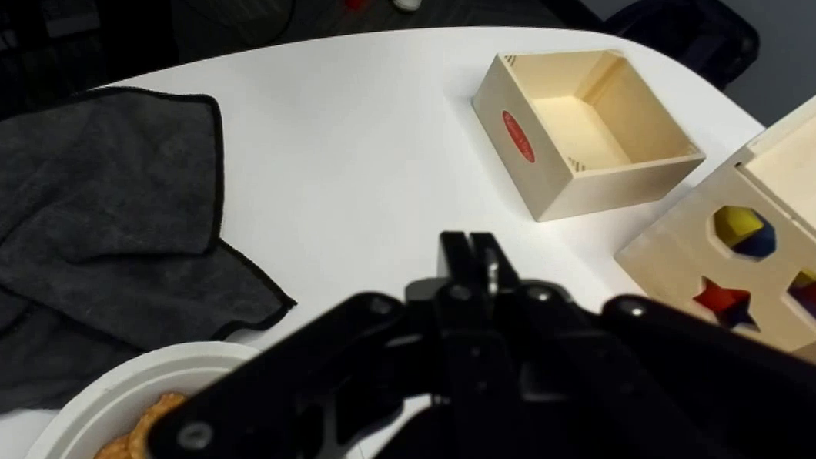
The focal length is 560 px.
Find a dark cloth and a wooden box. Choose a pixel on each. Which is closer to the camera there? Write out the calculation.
Dark cloth: at (54, 266), depth ≈ 33.2 cm
Wooden box: at (598, 152), depth ≈ 51.0 cm
Compare the depths: 33.2 < 51.0
Answer: dark cloth
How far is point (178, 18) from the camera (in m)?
1.62
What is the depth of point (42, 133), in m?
0.40
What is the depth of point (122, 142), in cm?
40.7
